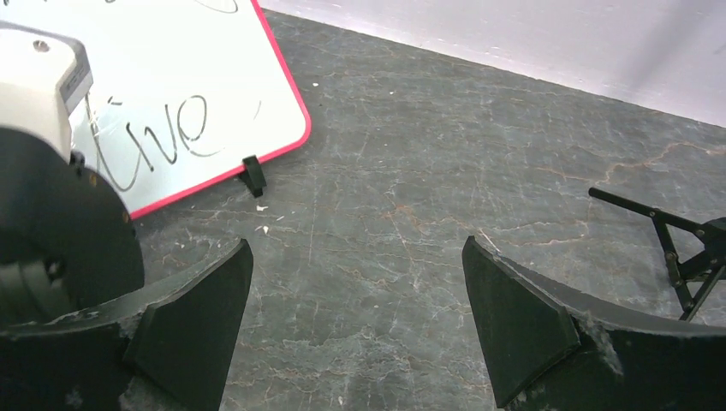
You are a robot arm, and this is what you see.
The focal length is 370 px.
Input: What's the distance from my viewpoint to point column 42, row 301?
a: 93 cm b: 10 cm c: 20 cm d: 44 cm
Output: b
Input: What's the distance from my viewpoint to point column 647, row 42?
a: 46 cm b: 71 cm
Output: a
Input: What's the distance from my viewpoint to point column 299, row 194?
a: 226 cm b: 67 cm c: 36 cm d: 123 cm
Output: c
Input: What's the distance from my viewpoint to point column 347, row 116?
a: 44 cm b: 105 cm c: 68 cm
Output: a
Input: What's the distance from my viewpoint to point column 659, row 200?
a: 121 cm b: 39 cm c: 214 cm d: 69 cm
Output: b
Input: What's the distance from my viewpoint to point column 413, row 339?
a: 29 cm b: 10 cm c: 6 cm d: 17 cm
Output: a
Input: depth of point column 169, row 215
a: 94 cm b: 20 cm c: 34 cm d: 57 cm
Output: c
